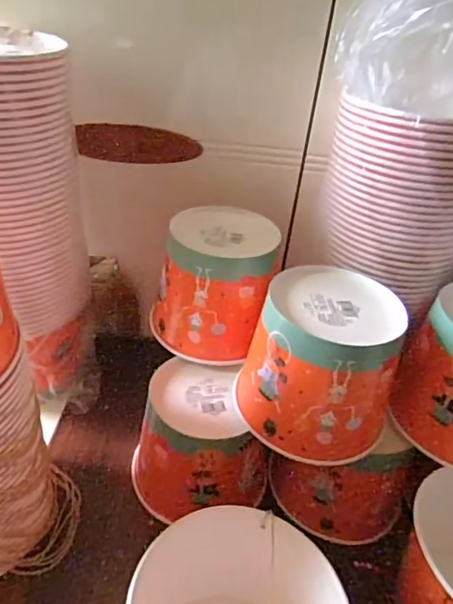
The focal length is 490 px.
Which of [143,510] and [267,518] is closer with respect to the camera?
[267,518]

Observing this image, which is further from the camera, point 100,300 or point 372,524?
point 100,300

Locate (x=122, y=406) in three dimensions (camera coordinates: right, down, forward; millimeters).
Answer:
(-146, 145, 689)

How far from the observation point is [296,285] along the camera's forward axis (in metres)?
0.496

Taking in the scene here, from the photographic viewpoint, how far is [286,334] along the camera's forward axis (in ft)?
1.462

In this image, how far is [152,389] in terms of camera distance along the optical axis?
54.4 cm

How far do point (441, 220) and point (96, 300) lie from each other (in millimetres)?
463

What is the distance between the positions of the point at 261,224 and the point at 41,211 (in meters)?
0.254

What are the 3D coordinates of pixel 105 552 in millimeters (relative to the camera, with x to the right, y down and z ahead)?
(-129, 267, 532)

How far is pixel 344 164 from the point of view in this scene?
0.508 m

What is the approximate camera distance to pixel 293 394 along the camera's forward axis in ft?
1.504

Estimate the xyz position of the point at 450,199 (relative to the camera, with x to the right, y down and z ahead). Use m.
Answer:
(0.221, -0.102, 0.488)

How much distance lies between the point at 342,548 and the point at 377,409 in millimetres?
191

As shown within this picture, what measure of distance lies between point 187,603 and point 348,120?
0.487m

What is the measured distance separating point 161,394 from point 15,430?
159 mm

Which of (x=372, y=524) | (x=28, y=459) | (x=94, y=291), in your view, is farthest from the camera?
(x=94, y=291)

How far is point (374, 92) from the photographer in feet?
1.542

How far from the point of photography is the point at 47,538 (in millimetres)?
531

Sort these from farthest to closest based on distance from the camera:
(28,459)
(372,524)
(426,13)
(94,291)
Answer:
1. (94,291)
2. (372,524)
3. (28,459)
4. (426,13)

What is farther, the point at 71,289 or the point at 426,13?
the point at 71,289

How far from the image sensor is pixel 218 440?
50.1 cm

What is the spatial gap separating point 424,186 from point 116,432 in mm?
476

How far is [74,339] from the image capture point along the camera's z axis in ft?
2.189
